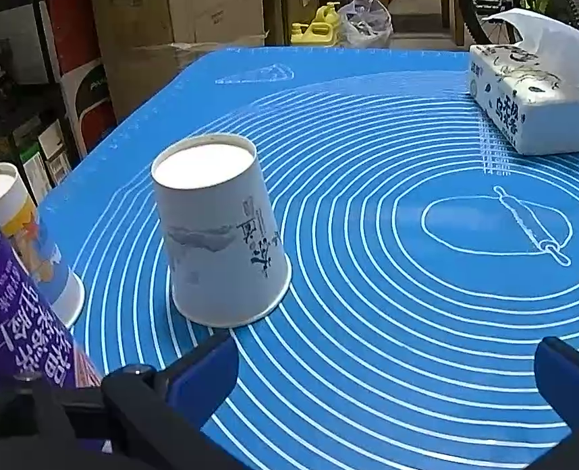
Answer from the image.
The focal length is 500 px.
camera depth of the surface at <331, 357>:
231 mm
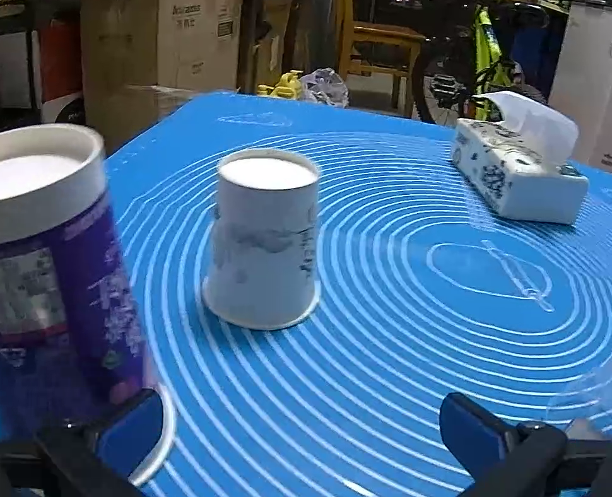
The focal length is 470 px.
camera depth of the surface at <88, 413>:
131 mm
